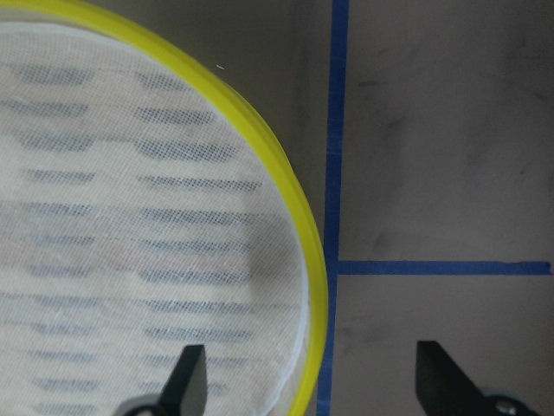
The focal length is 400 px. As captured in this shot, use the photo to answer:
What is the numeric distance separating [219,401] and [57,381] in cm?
7.6

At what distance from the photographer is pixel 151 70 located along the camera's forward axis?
0.492 feet

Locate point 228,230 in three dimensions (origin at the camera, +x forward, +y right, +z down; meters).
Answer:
(0.171, -0.023, 0.011)

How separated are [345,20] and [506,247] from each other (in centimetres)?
18.3

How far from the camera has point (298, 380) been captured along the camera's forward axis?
0.166m

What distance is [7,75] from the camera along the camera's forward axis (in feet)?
0.497

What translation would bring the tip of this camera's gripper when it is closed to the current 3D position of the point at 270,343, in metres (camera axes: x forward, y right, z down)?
(0.021, -0.016, 0.002)

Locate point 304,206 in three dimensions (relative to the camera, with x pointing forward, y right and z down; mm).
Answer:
(140, 8, 0)

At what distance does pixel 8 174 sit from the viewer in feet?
0.544

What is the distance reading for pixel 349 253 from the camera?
0.269 meters

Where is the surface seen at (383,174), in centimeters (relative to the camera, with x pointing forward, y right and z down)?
(25.8, 6.6, -2.0)

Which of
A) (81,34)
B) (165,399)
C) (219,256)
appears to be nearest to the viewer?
(165,399)

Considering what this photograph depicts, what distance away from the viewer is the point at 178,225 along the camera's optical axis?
0.171m

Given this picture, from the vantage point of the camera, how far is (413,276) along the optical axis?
0.897 feet

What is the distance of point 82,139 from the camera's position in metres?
0.163

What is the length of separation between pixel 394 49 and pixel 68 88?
0.594 ft

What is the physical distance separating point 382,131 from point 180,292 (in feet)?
0.514

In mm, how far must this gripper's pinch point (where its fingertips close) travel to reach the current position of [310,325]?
19

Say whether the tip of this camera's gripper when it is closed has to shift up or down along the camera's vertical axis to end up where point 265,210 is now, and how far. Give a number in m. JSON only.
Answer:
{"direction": "up", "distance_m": 0.058}

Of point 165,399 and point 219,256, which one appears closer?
point 165,399

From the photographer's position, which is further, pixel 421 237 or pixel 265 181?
pixel 421 237

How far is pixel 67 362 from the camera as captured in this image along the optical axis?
0.602 ft

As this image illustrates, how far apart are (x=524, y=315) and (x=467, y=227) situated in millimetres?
80

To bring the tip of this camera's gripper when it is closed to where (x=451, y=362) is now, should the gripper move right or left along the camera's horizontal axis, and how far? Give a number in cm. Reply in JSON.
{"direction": "right", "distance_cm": 4.4}

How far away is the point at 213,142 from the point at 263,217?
37mm

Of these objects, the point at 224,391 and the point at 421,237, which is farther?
the point at 421,237

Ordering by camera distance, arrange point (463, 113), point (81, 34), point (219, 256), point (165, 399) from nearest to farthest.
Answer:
point (165, 399)
point (81, 34)
point (219, 256)
point (463, 113)
